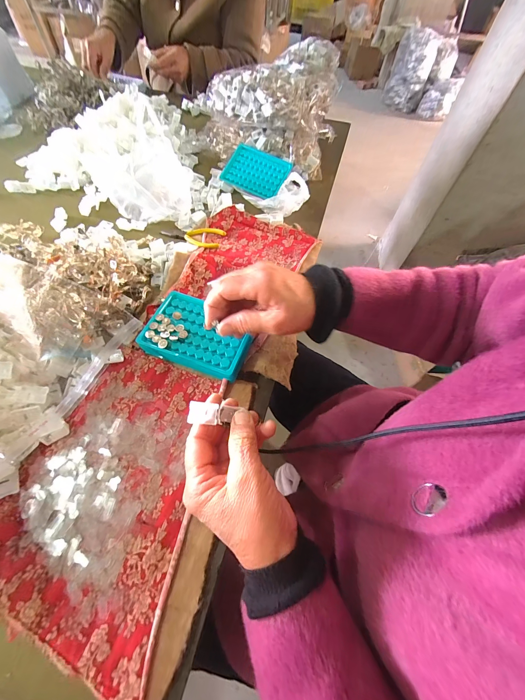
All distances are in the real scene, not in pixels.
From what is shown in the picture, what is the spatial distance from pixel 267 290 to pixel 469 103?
1170mm

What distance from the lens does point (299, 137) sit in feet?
1.914

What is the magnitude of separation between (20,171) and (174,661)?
883mm

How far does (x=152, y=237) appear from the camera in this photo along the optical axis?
480mm

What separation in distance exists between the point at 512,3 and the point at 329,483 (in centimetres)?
133.7

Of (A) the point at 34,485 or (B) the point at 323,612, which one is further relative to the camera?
(A) the point at 34,485

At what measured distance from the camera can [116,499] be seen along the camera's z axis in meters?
0.272

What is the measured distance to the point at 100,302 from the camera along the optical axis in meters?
0.365

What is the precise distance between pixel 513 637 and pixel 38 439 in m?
0.404

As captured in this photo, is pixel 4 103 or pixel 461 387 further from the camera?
pixel 4 103

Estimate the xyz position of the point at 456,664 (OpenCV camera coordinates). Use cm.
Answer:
(10.0, 16.2, 14.3)

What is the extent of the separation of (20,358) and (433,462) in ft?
1.497

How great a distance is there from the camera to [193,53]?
828 mm

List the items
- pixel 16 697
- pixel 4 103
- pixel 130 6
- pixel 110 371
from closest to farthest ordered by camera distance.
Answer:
1. pixel 16 697
2. pixel 110 371
3. pixel 4 103
4. pixel 130 6

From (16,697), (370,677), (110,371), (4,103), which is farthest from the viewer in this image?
(4,103)

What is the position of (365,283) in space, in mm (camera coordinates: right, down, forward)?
(106, -69, 282)

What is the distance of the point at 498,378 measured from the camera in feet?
0.767

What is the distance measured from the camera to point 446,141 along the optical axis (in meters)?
0.999

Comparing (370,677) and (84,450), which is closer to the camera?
(370,677)

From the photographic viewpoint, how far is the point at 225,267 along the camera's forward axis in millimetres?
445

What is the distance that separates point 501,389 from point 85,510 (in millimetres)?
398

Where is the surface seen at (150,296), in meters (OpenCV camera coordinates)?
(-0.178, -0.086, 0.422)

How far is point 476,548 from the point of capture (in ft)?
0.593
